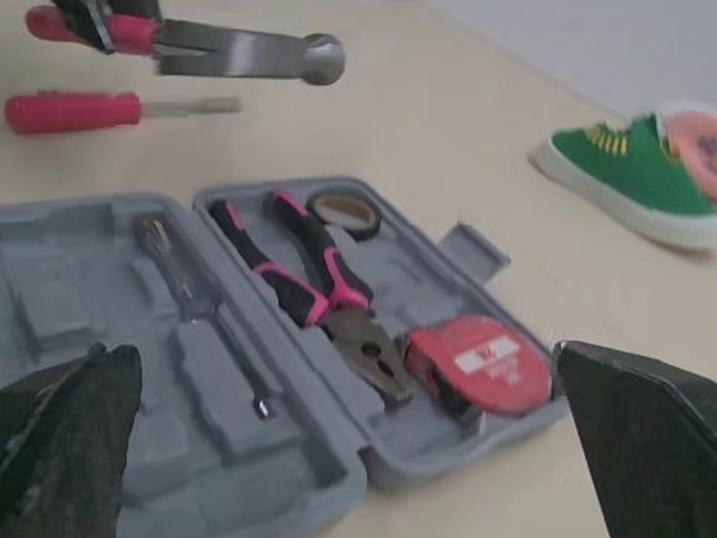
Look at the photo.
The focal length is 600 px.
Measured from the camera, the farther of the surface at (77, 281) and the surface at (260, 411) is the surface at (77, 281).
The real-world distance between the surface at (260, 411) and the surface at (512, 66) is approximately 70 centimeters.
The surface at (497, 382) sits 26 centimeters from the camera.
The 3D distance between the surface at (77, 281) and the surface at (710, 161) comes to 58 centimeters.
From where the picture was taken, the surface at (653, 477) is about 7 centimeters away.
Measured from the camera, the surface at (512, 66) is 80 centimeters away.
